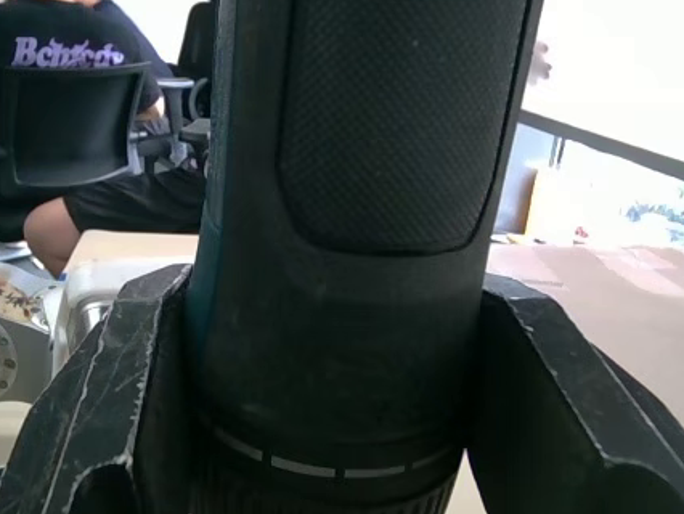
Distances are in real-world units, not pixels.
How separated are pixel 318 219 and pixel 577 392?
0.03 meters

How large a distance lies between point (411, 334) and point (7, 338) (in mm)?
273

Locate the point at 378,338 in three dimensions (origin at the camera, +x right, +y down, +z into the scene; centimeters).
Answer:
(0.4, 0.9, 7.0)

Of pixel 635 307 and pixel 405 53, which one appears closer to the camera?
pixel 405 53

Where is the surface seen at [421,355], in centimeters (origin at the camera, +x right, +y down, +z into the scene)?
(0.9, 1.1, 7.4)

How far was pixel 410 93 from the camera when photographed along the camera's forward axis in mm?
61

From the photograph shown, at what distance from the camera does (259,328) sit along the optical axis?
0.07 meters

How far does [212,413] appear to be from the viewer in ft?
0.25

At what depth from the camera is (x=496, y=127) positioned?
0.07 metres

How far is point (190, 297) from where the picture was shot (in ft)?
0.26

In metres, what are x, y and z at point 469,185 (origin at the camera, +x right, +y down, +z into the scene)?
(0.013, -0.008, 0.067)

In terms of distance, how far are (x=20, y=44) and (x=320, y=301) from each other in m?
1.49

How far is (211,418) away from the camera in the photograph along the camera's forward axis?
7.7 cm

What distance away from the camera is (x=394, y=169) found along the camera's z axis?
0.207 feet

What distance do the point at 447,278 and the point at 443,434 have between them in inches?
0.89

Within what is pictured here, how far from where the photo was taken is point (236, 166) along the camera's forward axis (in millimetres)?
65

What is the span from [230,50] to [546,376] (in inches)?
1.84

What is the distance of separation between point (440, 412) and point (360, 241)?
0.03 metres

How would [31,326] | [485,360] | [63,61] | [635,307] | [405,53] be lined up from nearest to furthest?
[405,53] → [485,360] → [31,326] → [635,307] → [63,61]

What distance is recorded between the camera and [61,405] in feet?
0.20

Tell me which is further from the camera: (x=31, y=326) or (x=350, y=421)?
(x=31, y=326)

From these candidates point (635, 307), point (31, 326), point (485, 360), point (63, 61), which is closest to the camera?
point (485, 360)

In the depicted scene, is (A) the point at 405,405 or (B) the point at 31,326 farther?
(B) the point at 31,326
